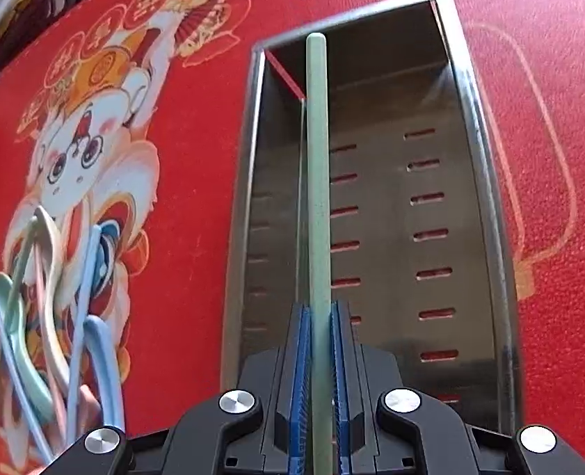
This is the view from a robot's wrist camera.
| distance camera to the slotted steel tray seen at (482, 172) | 12.0 centimetres |
| the slotted steel tray seen at (482, 172) ↔ the spot at (494, 211) distance | 1.4 centimetres |
| distant one of the spot at (453, 208), the spot at (220, 60) | the spot at (220, 60) |
